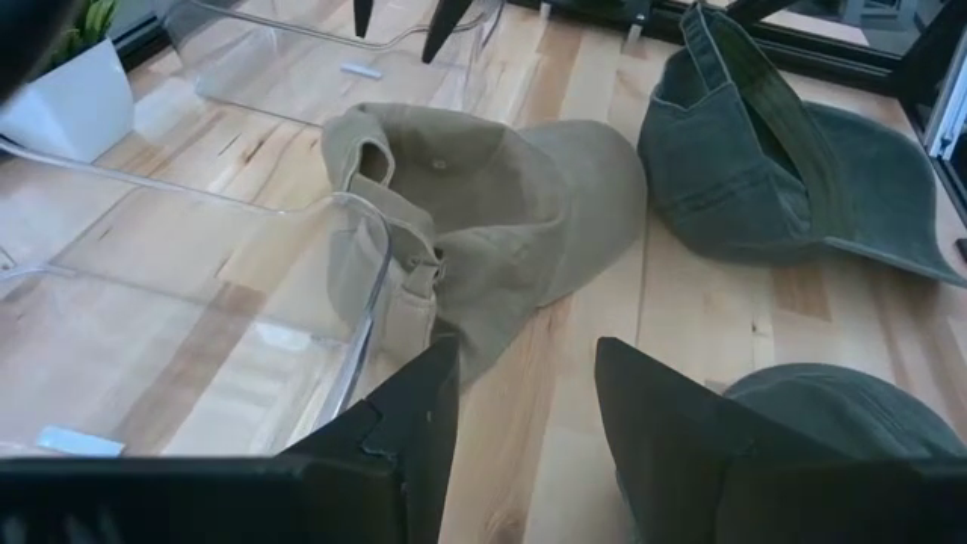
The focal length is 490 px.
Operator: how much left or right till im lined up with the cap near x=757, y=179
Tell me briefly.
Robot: I'd say 6 inches right.
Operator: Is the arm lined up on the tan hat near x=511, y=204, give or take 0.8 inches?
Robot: yes
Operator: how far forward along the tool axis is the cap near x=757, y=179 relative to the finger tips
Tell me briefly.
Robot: 8 inches in the pointing direction.
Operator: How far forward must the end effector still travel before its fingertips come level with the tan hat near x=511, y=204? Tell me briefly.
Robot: Roughly 8 inches ahead of the tips.
